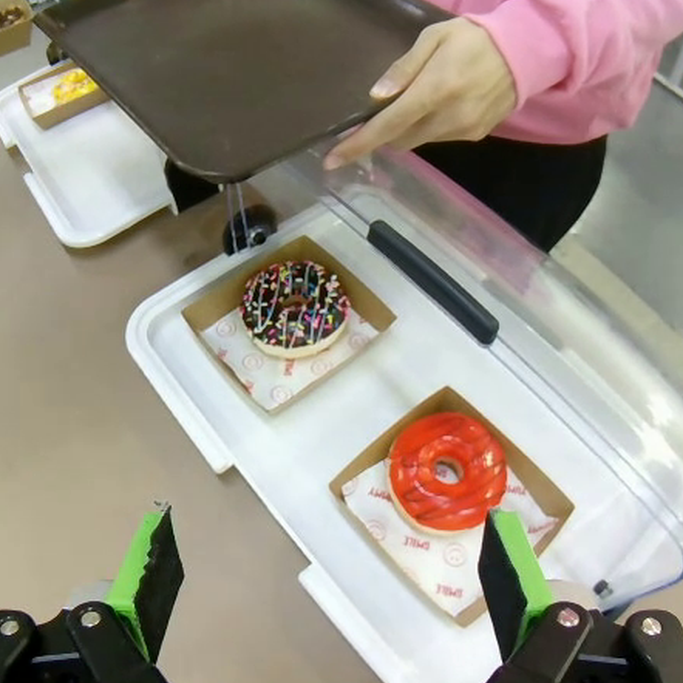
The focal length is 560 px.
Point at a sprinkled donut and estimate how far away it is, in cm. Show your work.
Location: (294, 303)
Opposite edges: (249, 333), (341, 284)
Span in the image = √((341 − 249)² + (333 − 284)²) = 104 px
Real span ≈ 9.0 cm
Depth = focal length × real span ÷ span in the image = 560 × 9.0 ÷ 104 = 48.5 cm
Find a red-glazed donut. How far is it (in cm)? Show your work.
Location: (456, 441)
Opposite edges: (448, 413), (448, 532)
Span in the image = 532 − 413 = 119 px
Real span ≈ 9.0 cm
Depth = focal length × real span ÷ span in the image = 560 × 9.0 ÷ 119 = 42.4 cm
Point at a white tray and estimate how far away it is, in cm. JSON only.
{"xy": [95, 180], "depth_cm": 61.8}
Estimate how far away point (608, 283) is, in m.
1.673
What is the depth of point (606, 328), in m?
0.305
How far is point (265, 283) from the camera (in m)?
0.485
